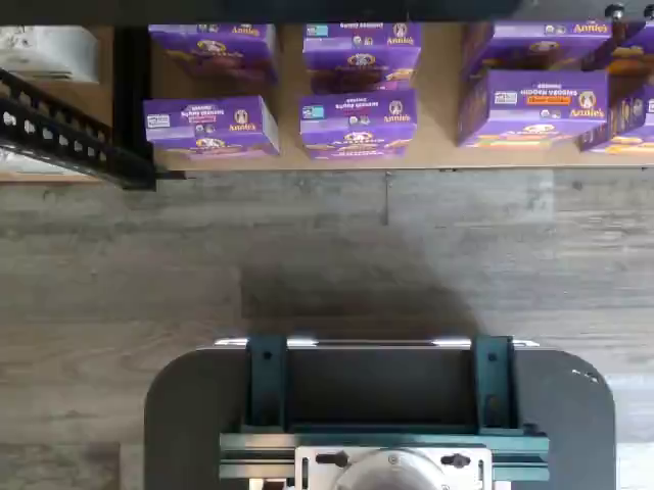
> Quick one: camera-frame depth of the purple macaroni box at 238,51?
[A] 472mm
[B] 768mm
B
